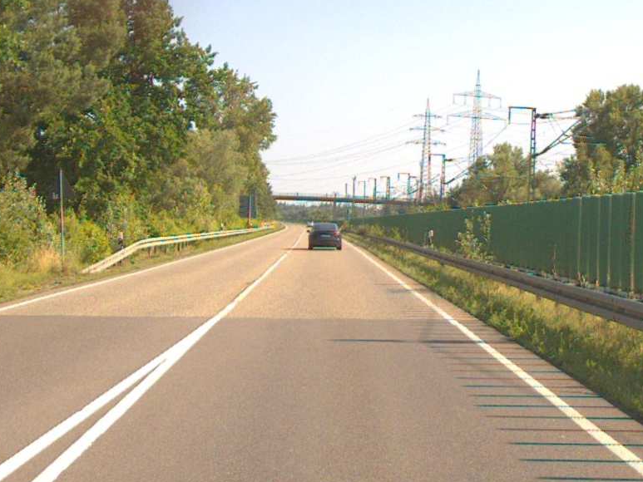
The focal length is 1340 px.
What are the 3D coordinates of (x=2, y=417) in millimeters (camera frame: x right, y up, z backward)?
(-2476, -1303, -10512)

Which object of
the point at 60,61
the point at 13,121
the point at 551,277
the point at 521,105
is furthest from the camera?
the point at 521,105

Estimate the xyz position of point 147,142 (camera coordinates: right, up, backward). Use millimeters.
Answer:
(-7715, 4193, -59915)

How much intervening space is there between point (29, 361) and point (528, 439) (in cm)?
677

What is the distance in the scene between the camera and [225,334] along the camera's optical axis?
59.5ft

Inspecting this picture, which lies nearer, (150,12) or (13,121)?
(13,121)

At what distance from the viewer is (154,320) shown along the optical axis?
67.3ft

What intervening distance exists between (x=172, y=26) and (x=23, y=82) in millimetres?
28513

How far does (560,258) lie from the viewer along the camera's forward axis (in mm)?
21573

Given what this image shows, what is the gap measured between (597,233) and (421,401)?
26.2 feet

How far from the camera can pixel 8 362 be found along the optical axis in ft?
47.3

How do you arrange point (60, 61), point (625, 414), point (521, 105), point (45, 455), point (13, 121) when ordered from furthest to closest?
point (521, 105) > point (13, 121) > point (60, 61) > point (625, 414) > point (45, 455)

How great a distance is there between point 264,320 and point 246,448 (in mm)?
11204

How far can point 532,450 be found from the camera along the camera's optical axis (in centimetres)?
921

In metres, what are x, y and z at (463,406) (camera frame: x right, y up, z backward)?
(1.19, -1.33, -11.27)

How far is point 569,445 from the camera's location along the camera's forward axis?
9.43m

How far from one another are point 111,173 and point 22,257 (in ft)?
70.2

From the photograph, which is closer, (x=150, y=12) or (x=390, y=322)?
(x=390, y=322)

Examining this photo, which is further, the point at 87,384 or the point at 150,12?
the point at 150,12

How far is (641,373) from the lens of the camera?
12.3 meters

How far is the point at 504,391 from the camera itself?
41.2ft

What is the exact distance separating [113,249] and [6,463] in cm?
3961

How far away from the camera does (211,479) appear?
8098 mm
